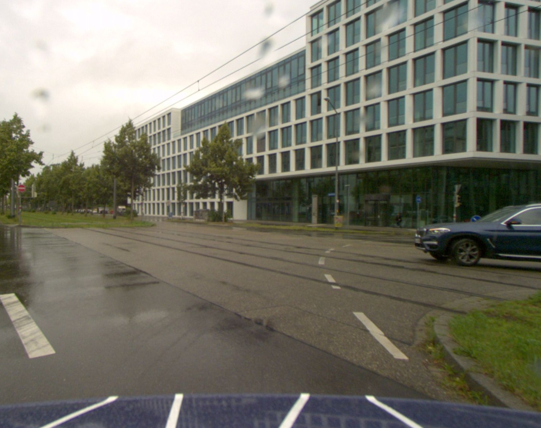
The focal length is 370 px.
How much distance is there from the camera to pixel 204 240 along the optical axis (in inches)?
686

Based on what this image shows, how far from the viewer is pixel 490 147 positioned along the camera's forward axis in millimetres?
38617

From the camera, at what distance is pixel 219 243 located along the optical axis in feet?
51.9

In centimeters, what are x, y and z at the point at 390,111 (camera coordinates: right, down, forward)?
(1156, -1064, 4280)

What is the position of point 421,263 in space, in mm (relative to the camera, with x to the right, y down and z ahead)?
(4160, 1439, 12383)

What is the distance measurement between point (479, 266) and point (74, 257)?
1100 centimetres

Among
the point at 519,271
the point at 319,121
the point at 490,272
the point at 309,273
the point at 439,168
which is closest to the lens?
the point at 309,273

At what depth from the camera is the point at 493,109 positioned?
126 feet

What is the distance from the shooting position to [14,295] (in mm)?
5879

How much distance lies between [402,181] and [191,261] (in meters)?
56.4

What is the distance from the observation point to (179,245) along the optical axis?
46.8 feet

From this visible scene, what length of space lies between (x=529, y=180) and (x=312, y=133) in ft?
74.6

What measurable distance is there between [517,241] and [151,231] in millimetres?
17542

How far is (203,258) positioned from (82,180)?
1930 inches

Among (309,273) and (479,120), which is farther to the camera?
(479,120)

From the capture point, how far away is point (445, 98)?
3890 cm

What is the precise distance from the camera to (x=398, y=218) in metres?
43.4

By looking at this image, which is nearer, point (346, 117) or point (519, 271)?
point (519, 271)

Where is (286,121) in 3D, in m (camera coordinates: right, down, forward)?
(1.51, -13.11, 54.82)

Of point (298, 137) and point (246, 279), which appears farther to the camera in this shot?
point (298, 137)

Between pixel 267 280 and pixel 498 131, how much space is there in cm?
3641

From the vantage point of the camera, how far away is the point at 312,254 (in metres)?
13.4

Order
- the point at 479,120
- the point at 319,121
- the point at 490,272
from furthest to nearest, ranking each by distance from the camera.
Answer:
the point at 319,121
the point at 479,120
the point at 490,272
